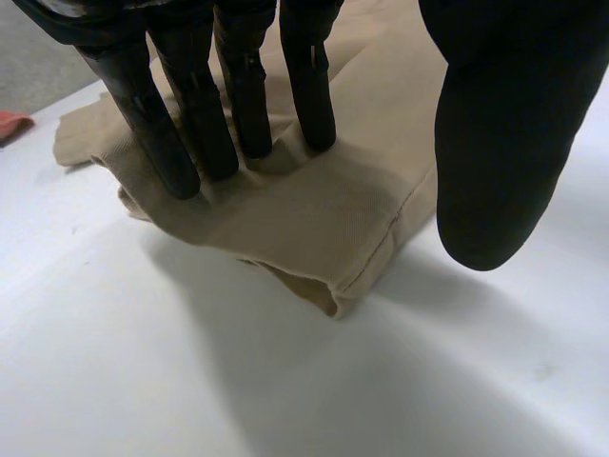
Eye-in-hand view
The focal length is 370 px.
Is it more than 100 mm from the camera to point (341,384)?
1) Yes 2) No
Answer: 1)
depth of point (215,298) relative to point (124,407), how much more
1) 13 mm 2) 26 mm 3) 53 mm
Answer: 2)
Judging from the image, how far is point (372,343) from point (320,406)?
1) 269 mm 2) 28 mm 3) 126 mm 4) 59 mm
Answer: 2)
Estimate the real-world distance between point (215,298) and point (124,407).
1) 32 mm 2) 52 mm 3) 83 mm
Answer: 2)
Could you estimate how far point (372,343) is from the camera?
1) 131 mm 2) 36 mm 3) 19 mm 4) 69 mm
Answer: 1)
